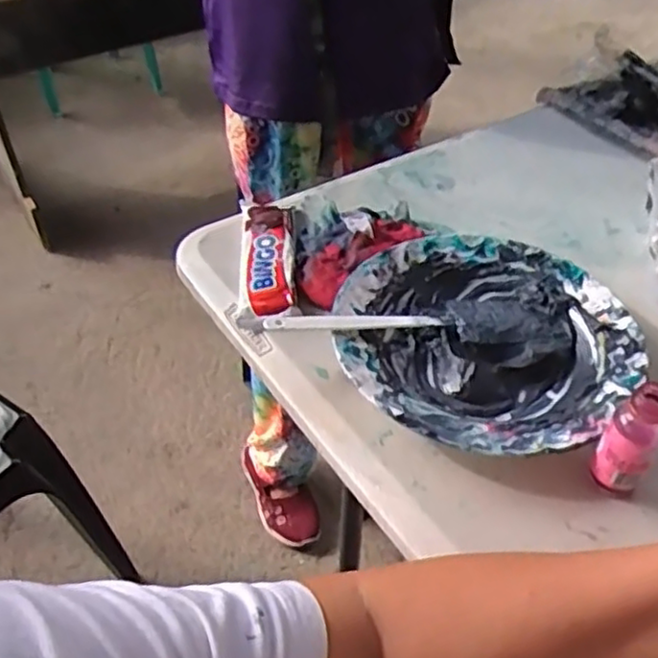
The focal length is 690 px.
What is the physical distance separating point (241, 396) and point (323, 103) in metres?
0.69

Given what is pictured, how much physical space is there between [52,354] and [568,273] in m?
1.25

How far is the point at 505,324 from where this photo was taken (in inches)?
20.66

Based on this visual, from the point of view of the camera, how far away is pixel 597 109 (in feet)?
2.62

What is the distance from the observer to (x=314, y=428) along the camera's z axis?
0.48 metres

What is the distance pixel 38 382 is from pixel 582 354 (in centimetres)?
114.7

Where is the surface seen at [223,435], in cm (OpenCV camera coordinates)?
(-19.8, 20.1, 130.4)

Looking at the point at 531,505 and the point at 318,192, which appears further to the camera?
the point at 318,192

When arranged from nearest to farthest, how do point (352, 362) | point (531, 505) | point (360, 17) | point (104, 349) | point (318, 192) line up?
1. point (531, 505)
2. point (352, 362)
3. point (318, 192)
4. point (360, 17)
5. point (104, 349)

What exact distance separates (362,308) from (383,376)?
7.0cm

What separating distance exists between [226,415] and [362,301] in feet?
2.90

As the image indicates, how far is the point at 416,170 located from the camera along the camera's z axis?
2.288ft

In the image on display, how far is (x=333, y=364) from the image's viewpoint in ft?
1.67

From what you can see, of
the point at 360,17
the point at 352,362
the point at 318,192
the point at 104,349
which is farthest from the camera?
the point at 104,349

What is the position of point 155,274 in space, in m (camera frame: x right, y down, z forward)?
(-0.411, -0.129, 1.644)

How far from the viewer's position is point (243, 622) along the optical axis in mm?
302

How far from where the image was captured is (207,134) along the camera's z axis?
1.96 m

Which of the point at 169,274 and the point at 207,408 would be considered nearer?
the point at 207,408

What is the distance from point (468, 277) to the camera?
0.57m

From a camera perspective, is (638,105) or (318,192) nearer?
(318,192)

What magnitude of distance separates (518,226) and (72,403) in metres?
0.94

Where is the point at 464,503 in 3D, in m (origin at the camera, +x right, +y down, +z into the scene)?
(0.086, 0.111, 0.439)

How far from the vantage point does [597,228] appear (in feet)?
2.14
